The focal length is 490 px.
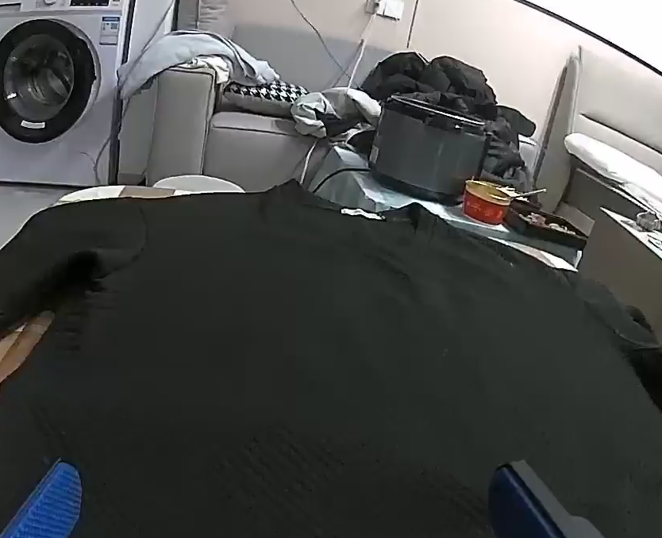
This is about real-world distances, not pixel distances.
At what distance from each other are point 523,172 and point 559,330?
126.3 cm

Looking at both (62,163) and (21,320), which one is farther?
(62,163)

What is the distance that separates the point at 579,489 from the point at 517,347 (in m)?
0.179

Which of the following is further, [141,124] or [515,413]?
[141,124]

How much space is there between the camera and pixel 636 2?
2.386 metres

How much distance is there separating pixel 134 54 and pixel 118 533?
1991 millimetres

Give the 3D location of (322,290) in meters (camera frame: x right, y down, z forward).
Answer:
(-0.008, 0.020, 0.453)

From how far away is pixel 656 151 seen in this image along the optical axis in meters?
2.648

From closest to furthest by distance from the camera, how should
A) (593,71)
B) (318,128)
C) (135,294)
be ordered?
(135,294), (318,128), (593,71)

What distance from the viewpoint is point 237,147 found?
1.730 meters

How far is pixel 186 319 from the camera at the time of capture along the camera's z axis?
14.19 inches

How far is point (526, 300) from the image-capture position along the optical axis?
56.2 cm

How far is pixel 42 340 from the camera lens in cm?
29.3

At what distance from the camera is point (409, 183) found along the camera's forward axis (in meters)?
1.284

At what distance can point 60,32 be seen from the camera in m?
1.559

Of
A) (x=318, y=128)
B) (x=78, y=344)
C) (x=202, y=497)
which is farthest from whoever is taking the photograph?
(x=318, y=128)

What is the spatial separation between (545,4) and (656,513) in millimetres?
2953

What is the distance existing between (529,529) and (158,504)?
19.2cm

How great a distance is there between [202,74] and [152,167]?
0.401 meters

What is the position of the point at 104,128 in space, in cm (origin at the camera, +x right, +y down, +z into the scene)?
(-90.9, -60.1, 179.9)

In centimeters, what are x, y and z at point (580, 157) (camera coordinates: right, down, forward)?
(137.5, -63.6, 239.7)

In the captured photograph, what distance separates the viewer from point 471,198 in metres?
1.212

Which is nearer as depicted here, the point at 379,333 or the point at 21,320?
the point at 21,320
